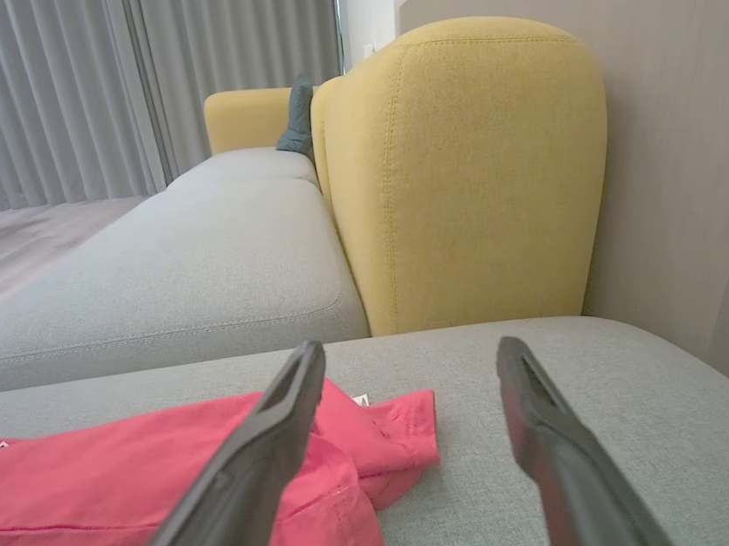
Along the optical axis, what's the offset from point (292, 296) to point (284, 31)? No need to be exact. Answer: roughly 2712 millimeters
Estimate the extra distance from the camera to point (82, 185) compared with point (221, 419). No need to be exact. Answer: roughly 3229 millimeters
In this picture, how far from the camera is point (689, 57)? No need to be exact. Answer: roughly 422 millimeters
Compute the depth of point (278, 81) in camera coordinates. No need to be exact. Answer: roughly 3440 millimeters
